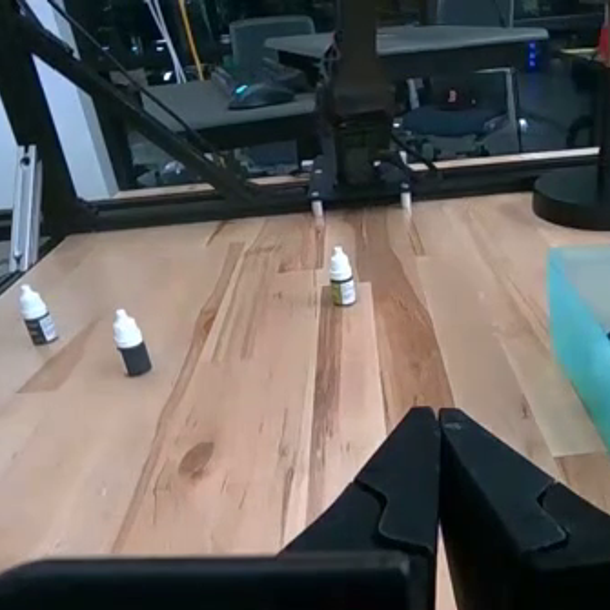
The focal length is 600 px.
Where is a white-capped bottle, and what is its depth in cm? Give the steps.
Location: (33, 308)
Edges: (24, 284), (47, 343)
Size in pixels = sqrt((47 - 24)^2 + (343 - 284)^2) = 63 px
Actual size: about 5.0 cm
Depth = focal length * actual size / size in pixels = 600 * 5.0 / 63 = 47.6 cm
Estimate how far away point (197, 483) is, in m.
0.32
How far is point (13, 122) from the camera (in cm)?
65.9
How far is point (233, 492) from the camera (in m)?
0.31
